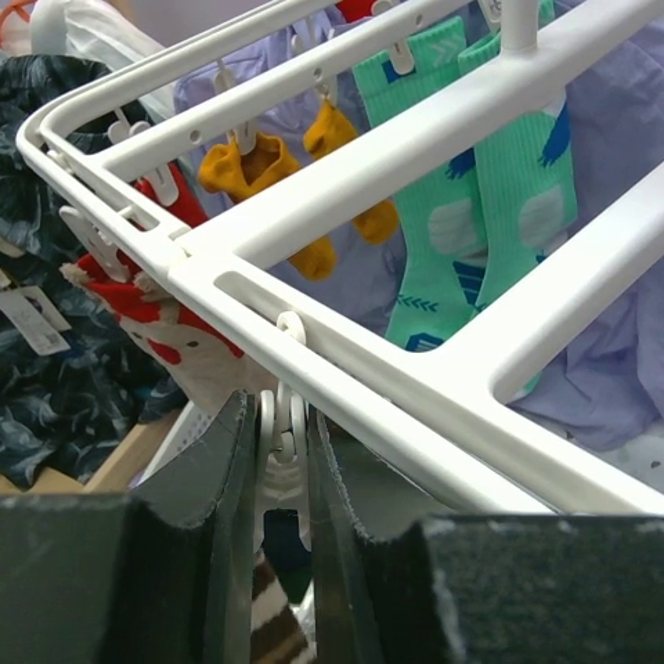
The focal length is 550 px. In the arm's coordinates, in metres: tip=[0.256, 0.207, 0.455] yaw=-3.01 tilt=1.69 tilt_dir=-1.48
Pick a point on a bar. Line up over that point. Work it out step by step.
Bar: pixel (365, 406)
Where the gripper would land: (282, 405)
Gap right in the picture ≈ 0.028 m
Gap up in the picture ≈ -0.028 m
Picture right, in the arm's axes = (cos(yaw), sin(yaw)) = (cos(-3.01), sin(-3.01)) = (-0.991, -0.131)
Picture up, in the arm's axes = (-sin(yaw), cos(yaw)) = (0.131, -0.991)
Move = gap right · picture right + gap up · picture up = 0.028 · (-0.991, -0.131) + (-0.028) · (0.131, -0.991) = (-0.031, 0.024) m
Goal = tip + move = (0.256, 0.207) + (-0.031, 0.024) = (0.225, 0.231) m
Distance to move = √((-0.031)² + 0.024²) = 0.039 m
Already lined up (within 0.02 m)? 0.039 ≥ 0.02, so no
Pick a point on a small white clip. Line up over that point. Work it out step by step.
Small white clip: pixel (284, 448)
Where the gripper would land: (282, 405)
Gap right in the picture ≈ 0.004 m
Gap up in the picture ≈ -0.022 m
Picture right, in the arm's axes = (cos(yaw), sin(yaw)) = (cos(-3.01), sin(-3.01)) = (-0.991, -0.131)
Picture up, in the arm's axes = (-sin(yaw), cos(yaw)) = (0.131, -0.991)
Move = gap right · picture right + gap up · picture up = 0.004 · (-0.991, -0.131) + (-0.022) · (0.131, -0.991) = (-0.007, 0.021) m
Goal = tip + move = (0.256, 0.207) + (-0.007, 0.021) = (0.249, 0.228) m
Distance to move = √((-0.007)² + 0.021²) = 0.022 m
Already lined up (within 0.02 m)? 0.022 ≥ 0.02, so no
